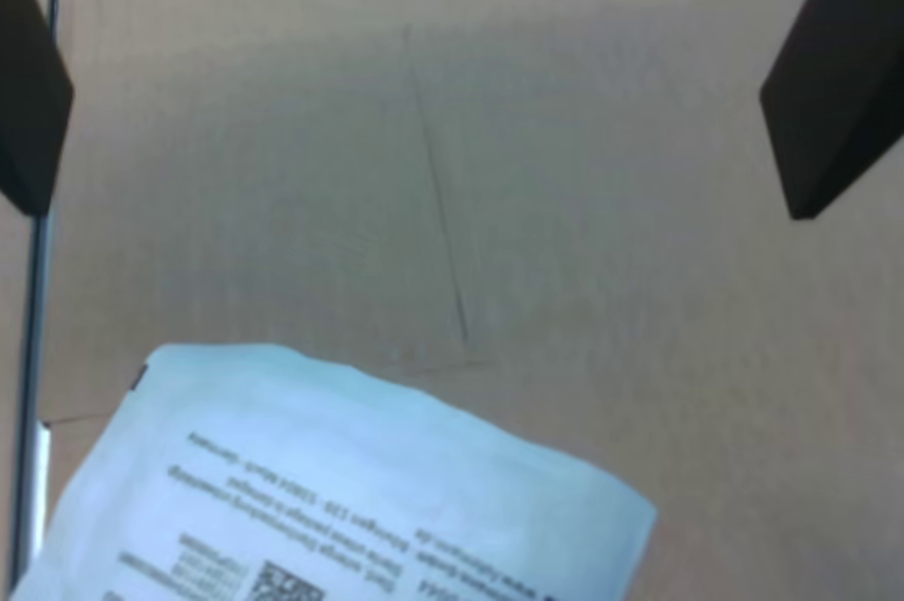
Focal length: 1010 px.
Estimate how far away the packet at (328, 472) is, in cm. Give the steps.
True size: about 6.9 cm
Opposite edges: (74, 472), (608, 472)
Size in pixels = 608 - 74 = 534 px
Depth = focal length * true size / size in pixels = 1010 * 6.9 / 534 = 13.1 cm
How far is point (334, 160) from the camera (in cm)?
19.9
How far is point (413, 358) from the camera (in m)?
0.173
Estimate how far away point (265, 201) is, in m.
0.194
